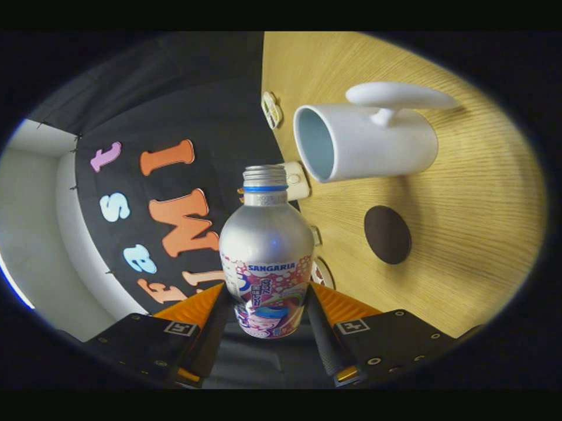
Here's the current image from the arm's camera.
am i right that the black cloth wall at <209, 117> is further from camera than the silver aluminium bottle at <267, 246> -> yes
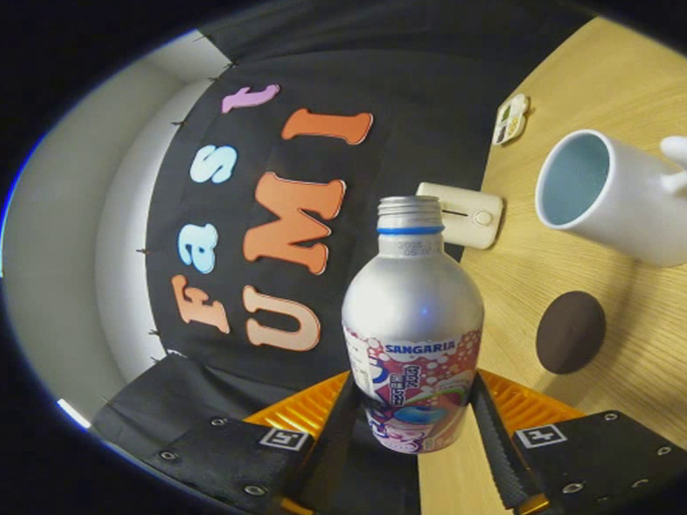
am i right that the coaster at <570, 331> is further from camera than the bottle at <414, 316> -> yes
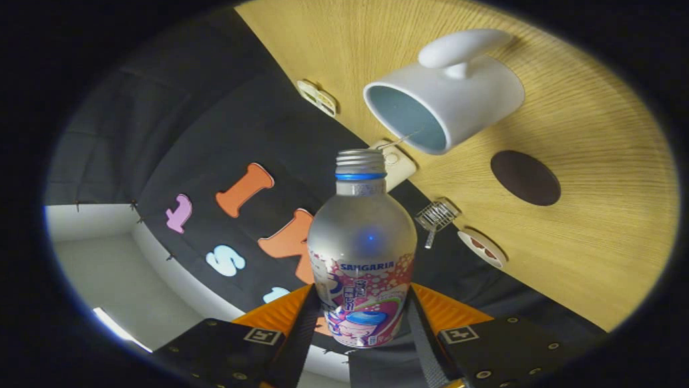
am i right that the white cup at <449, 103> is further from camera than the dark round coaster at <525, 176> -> no
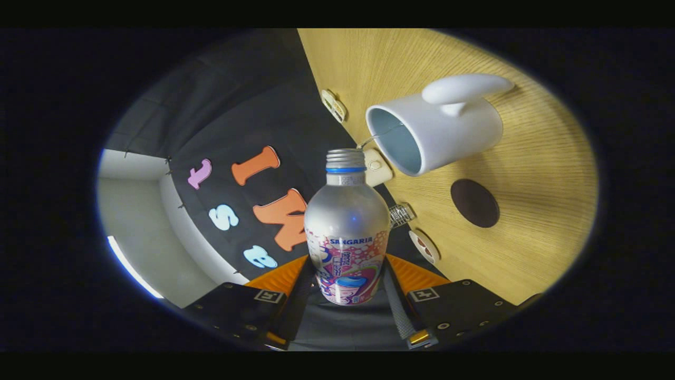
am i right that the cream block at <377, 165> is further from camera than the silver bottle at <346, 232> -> yes
